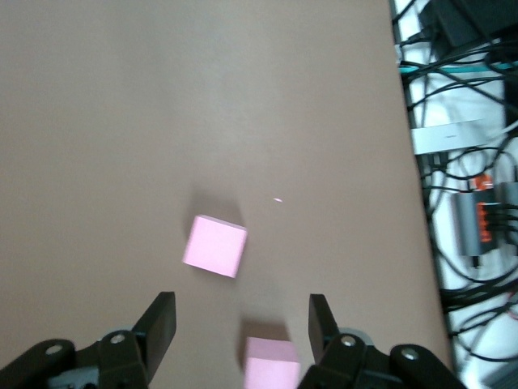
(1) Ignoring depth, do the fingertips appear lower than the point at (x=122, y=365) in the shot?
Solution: No
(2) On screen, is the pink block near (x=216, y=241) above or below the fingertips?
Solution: Above
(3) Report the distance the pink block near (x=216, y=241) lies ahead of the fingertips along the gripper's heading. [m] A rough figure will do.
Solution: Around 0.22 m
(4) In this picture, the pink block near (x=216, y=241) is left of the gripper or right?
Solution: Left
